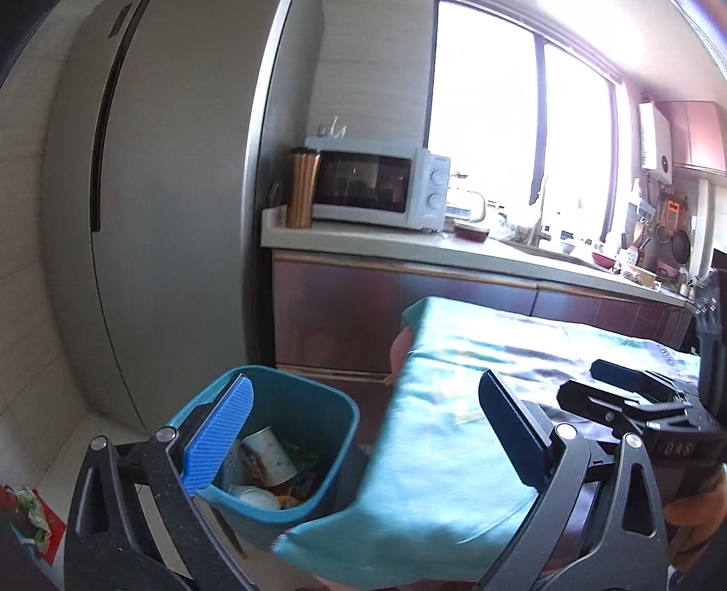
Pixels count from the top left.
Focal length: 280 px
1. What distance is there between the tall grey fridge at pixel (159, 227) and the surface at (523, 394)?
Approximately 75.0 centimetres
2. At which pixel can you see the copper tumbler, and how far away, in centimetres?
(302, 187), 64.3 centimetres
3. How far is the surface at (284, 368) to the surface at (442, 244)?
Approximately 55.3 centimetres
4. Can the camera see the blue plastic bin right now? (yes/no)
Yes
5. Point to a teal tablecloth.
(455, 432)
